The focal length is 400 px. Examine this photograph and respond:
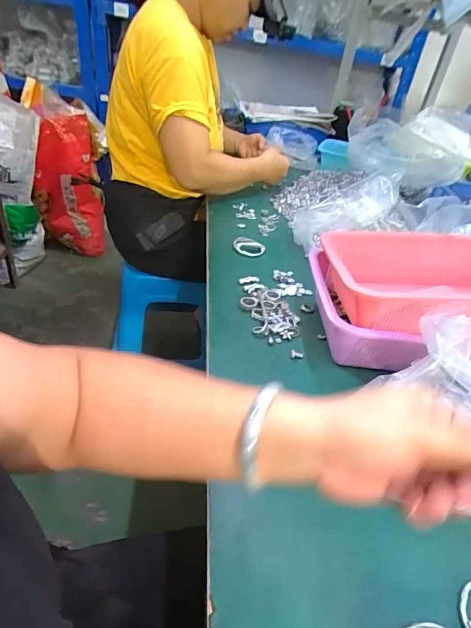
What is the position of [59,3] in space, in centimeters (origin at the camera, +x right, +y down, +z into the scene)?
(-86.8, -152.8, 213.1)

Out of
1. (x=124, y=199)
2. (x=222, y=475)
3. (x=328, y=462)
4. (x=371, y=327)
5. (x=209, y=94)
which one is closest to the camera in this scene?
(x=328, y=462)

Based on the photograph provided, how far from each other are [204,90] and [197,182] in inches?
7.46

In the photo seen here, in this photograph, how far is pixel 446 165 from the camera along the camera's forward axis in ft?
3.496

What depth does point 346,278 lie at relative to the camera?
0.459 meters

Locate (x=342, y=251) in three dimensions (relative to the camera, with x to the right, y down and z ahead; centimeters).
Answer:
(16.2, -9.2, 60.2)

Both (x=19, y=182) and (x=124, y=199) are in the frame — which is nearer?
(x=124, y=199)

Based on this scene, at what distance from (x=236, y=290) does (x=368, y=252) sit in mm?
214

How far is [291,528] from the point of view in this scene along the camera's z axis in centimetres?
31.7

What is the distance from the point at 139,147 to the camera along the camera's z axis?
957mm

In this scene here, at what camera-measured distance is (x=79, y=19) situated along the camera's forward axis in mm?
2188

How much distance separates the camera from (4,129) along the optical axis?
1491mm

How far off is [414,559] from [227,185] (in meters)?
0.792

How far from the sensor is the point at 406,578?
0.298m

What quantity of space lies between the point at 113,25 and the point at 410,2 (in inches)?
72.55

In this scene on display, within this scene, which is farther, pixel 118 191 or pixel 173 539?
pixel 118 191

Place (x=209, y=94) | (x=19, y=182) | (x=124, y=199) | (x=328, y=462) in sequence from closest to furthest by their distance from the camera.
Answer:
(x=328, y=462) < (x=209, y=94) < (x=124, y=199) < (x=19, y=182)

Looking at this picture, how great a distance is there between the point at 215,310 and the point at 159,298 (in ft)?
1.952

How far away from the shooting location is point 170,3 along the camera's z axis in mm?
854

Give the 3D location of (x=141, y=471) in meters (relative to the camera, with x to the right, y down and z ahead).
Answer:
(-0.069, 0.117, 0.286)

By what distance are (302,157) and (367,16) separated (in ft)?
1.548

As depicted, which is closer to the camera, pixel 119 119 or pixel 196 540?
pixel 196 540

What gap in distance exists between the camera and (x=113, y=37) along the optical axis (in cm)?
228.0
